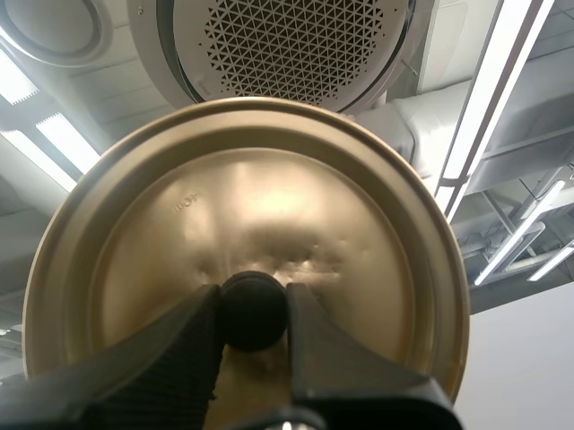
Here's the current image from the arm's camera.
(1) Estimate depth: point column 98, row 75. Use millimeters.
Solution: Point column 98, row 75 sits about 1664 mm away.
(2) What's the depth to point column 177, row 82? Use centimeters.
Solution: Estimated at 100 cm.
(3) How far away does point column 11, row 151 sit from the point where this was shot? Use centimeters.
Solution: Maybe 123 cm.
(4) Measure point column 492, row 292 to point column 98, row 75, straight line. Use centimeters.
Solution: Somewhere around 337 cm.
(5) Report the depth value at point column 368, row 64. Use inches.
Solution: 42 in, roughly.
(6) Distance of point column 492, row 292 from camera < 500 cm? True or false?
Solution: true
